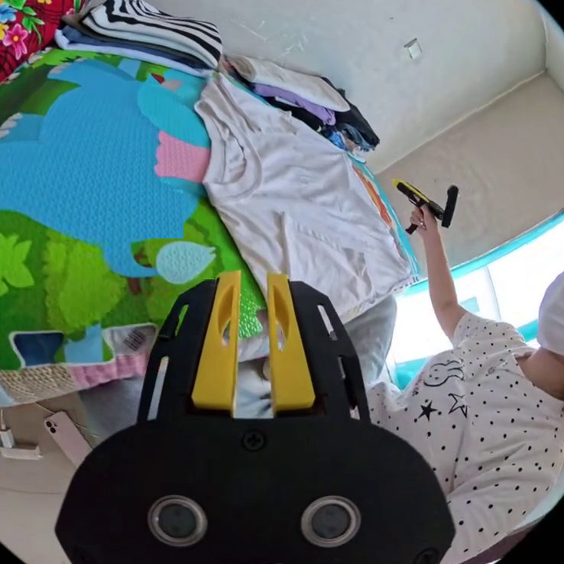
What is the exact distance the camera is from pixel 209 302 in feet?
0.312

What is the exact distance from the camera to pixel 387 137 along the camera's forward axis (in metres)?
1.435

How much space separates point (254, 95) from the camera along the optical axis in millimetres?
543

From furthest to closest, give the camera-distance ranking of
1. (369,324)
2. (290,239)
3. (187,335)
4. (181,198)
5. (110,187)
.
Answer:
(369,324), (290,239), (181,198), (110,187), (187,335)

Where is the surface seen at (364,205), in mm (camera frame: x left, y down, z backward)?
(-302, -270, -721)

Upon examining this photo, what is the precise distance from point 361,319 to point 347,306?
0.409 meters

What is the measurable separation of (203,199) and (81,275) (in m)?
0.177

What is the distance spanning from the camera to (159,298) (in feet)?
0.608

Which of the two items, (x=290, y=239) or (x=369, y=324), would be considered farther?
(x=369, y=324)

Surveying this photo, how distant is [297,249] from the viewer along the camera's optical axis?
0.351 m

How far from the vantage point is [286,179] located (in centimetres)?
41.7

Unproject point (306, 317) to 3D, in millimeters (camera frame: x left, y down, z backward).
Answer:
(-10, 15, -92)

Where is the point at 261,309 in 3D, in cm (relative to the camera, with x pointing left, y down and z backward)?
(2.5, 3.4, -26.7)

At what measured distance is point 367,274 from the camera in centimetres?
47.5

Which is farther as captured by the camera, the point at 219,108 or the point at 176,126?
the point at 219,108

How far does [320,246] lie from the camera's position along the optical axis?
402 mm

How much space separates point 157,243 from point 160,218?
1.24 inches

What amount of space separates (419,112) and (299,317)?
6.628 ft

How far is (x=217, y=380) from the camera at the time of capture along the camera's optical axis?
2.60 inches

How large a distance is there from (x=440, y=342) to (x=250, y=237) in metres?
2.505

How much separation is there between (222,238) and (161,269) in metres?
0.091

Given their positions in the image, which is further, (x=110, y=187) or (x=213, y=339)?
(x=110, y=187)

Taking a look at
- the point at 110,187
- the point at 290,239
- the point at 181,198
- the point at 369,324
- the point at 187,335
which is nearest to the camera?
the point at 187,335
